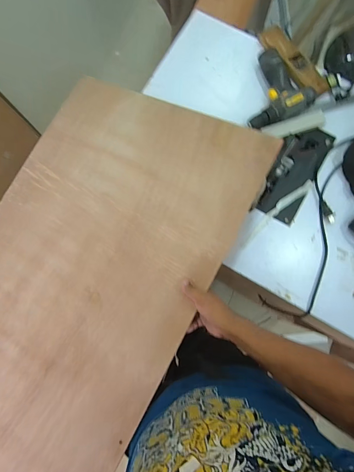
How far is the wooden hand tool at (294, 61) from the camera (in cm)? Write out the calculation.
Opposite edges: (264, 30), (322, 94)
Actual size parallel to the image plane ≈ 23.4 cm
Size in pixels = √((322 - 264)² + (94 - 30)²) = 86 px
Focal length ≈ 280 px
Distance from the camera = focal length × actual size / size in pixels = 280 × 23.4 / 86 = 76.2 cm
